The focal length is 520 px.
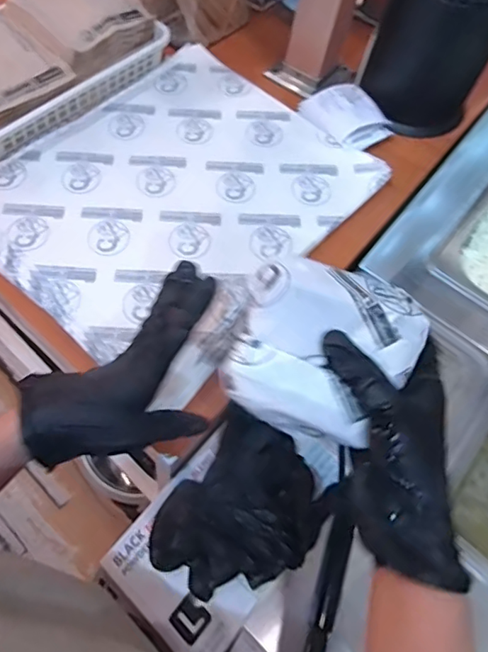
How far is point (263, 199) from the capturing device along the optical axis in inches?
21.11

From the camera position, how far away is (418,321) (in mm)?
341

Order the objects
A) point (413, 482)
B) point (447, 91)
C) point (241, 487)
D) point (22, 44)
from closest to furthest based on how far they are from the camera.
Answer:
point (413, 482) → point (241, 487) → point (22, 44) → point (447, 91)

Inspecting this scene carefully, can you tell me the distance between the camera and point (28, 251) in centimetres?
47.7

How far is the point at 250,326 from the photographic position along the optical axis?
337 mm

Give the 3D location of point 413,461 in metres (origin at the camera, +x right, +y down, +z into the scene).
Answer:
(0.092, 0.072, 0.318)

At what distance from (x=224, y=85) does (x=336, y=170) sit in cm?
18.3

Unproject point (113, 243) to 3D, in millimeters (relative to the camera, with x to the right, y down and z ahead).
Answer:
(-130, -82, 495)

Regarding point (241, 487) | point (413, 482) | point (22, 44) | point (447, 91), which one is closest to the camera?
point (413, 482)

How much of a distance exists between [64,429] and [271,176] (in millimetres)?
341

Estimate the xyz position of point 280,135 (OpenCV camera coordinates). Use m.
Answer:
(0.042, -0.220, 0.577)

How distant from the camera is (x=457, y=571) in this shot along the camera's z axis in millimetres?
322

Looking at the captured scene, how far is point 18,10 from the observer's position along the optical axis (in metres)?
0.539

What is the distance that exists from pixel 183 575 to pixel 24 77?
0.501m

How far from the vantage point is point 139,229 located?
19.87 inches

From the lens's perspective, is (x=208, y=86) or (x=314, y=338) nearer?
(x=314, y=338)

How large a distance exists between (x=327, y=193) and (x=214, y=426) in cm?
26.3

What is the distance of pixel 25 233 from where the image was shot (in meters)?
0.483

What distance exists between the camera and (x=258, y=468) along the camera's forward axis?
0.473 metres

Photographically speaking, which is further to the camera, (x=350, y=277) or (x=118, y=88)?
(x=118, y=88)

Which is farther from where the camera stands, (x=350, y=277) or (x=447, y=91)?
(x=447, y=91)

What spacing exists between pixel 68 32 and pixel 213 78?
0.183m

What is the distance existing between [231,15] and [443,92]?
29.2cm
